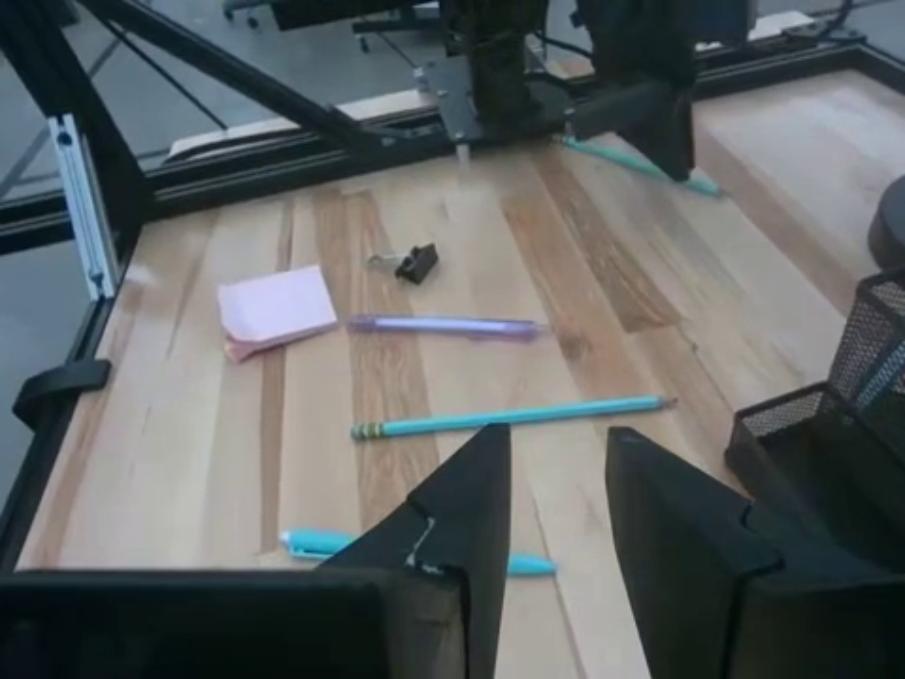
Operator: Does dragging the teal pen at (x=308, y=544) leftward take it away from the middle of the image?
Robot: yes
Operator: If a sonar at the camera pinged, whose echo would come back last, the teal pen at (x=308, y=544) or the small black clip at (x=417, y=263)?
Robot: the small black clip
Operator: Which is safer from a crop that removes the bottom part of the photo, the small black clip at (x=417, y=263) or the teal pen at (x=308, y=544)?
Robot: the small black clip
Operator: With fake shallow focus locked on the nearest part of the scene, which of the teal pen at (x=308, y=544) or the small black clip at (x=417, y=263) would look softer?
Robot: the small black clip
